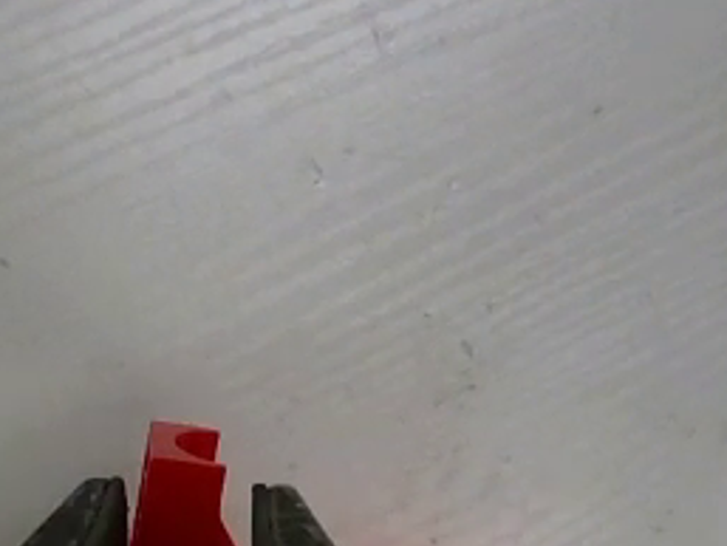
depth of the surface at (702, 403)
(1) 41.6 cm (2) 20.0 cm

2

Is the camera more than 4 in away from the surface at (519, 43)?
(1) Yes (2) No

1

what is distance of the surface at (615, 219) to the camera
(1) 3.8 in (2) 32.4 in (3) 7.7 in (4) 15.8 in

3

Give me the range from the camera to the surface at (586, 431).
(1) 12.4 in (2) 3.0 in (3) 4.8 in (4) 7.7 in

4

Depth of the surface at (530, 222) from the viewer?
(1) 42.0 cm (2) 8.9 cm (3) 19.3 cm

3

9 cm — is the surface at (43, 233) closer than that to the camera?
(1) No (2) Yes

1

